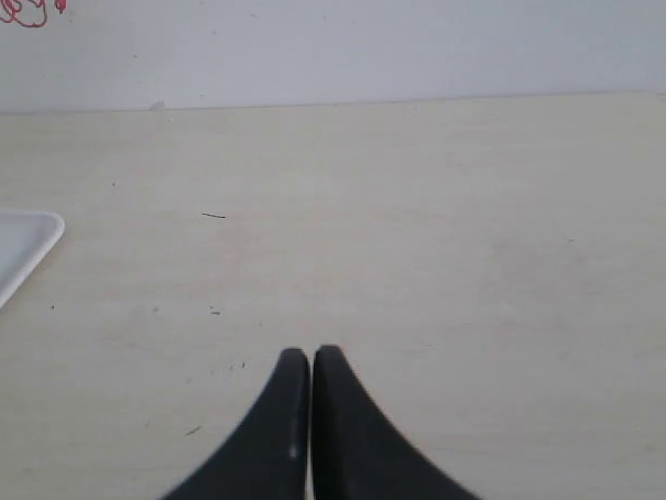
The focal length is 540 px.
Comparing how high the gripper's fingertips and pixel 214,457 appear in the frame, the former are higher.
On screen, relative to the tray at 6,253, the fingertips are lower.
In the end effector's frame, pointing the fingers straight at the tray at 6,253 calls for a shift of 24.6 cm left and 9.3 cm down.
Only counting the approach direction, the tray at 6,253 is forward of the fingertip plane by 31.7 cm.
